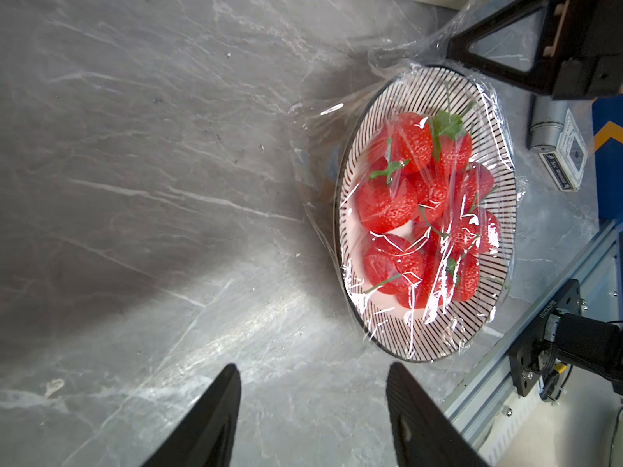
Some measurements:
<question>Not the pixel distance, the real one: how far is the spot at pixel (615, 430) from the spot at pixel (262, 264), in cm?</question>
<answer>Roughly 76.0 centimetres in a straight line.</answer>
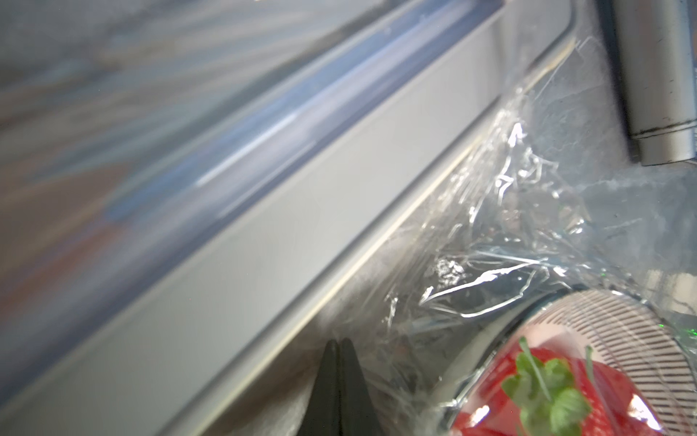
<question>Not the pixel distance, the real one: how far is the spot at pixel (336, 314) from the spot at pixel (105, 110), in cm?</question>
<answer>Roughly 10.7 centimetres in a straight line.</answer>
